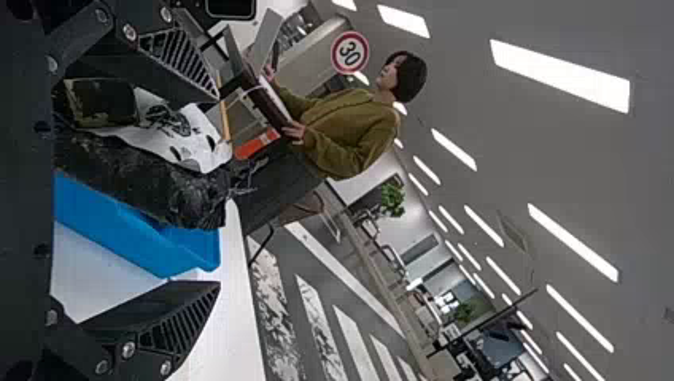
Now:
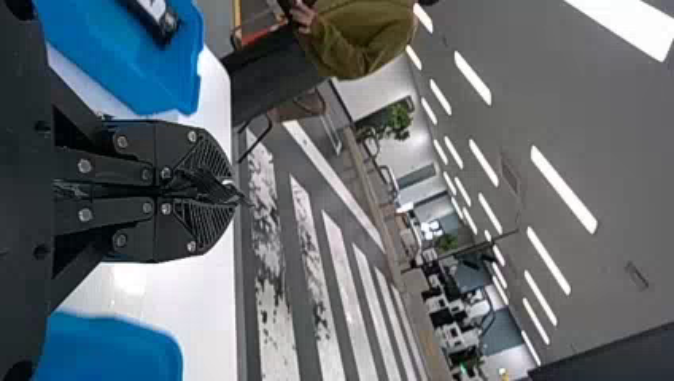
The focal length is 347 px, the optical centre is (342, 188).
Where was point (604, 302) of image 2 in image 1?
[656, 357]
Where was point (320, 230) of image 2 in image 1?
[335, 328]
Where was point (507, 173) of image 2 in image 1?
[510, 233]
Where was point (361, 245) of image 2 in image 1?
[379, 335]
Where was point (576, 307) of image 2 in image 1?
[624, 365]
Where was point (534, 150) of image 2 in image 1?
[531, 207]
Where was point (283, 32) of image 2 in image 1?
[277, 145]
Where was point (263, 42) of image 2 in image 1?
[257, 155]
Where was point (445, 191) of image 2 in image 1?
[451, 259]
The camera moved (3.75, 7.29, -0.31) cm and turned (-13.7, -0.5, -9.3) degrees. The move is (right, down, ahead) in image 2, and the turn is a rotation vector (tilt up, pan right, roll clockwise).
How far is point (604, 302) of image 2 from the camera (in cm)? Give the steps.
Match in image 1: (656, 357)
Lens distortion: small
With the camera's turn undone = (656, 357) rotated by (13.7, 0.5, 9.3) degrees = (609, 307)
Parallax in x = 609 − 604 = 5 px, too small to triangulate
Depth ≈ 444.8 cm
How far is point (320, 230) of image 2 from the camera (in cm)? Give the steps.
Match in image 1: (335, 328)
Lens distortion: small
With the camera's turn undone = (335, 328) rotated by (13.7, 0.5, 9.3) degrees = (324, 236)
Parallax in y = 236 − 230 = 6 px, too small to triangulate
Depth ≈ 363.9 cm
